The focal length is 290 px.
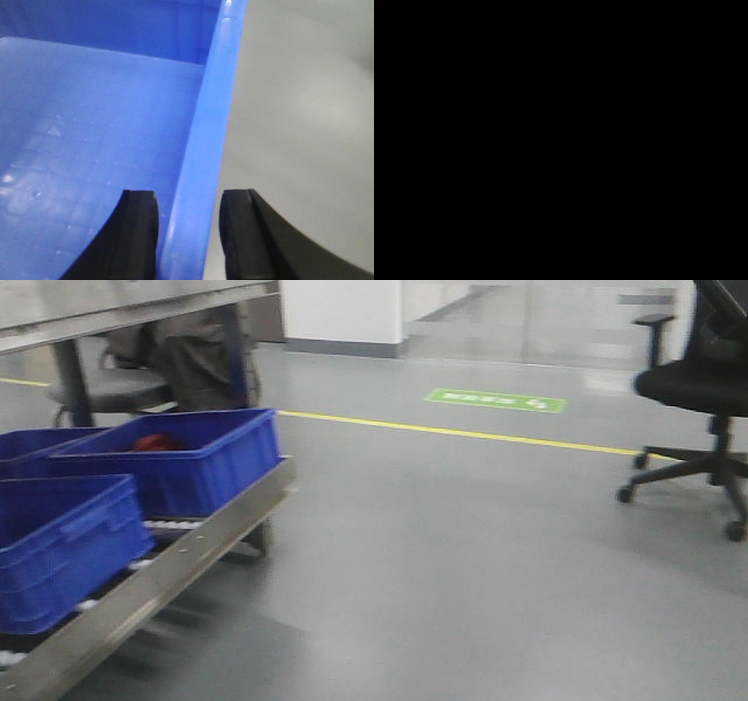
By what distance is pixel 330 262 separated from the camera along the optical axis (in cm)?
6.7

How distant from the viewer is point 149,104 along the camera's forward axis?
34.0 cm

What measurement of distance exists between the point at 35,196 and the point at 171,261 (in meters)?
0.198

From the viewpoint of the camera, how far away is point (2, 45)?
340mm

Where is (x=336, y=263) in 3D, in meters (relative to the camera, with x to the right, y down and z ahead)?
(0.035, 0.031, 0.067)

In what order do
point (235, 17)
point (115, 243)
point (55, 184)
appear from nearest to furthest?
point (115, 243) < point (235, 17) < point (55, 184)

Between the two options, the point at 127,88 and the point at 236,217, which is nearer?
the point at 236,217

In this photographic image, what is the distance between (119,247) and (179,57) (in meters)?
0.308

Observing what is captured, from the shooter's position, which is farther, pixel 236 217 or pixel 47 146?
pixel 47 146

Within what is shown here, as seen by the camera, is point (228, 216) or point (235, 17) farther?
point (235, 17)

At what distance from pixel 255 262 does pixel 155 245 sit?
0.121 ft

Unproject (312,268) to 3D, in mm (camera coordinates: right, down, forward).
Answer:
(28, 31, 65)

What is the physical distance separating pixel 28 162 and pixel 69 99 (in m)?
0.087

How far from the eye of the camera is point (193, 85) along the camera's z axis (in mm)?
328

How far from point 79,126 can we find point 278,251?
0.890 feet

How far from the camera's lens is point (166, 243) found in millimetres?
112

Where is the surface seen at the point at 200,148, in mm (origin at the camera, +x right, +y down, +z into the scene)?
(6, 8, 121)

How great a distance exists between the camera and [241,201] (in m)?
0.102

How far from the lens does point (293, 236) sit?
7.9 cm

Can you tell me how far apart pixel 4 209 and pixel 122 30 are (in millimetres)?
212

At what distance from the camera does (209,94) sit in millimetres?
143

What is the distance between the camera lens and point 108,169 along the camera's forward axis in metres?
0.287

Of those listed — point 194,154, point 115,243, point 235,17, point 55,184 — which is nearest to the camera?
point 115,243
